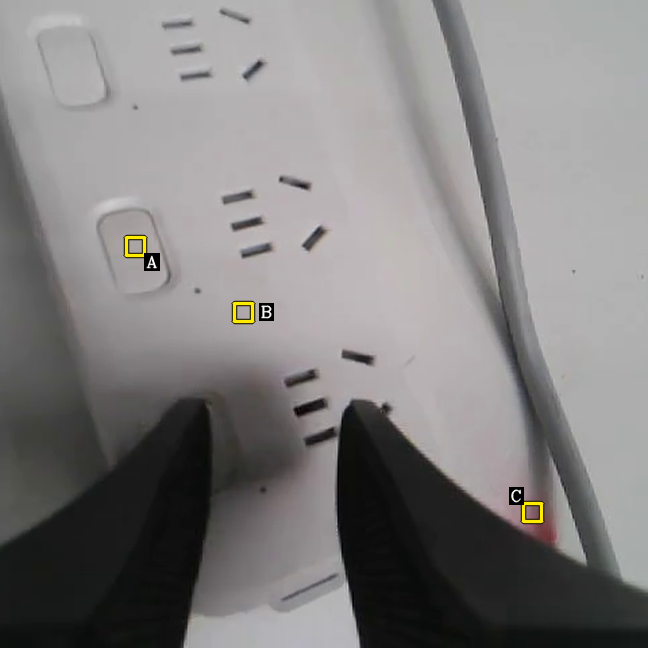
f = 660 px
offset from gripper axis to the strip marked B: Left 1 cm, up 2 cm.
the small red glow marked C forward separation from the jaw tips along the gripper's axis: 5 cm.
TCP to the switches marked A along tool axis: 3 cm.
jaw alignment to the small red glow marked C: Right 7 cm, down 5 cm.
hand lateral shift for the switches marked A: Left 3 cm.
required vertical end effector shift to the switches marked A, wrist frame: Up 4 cm.
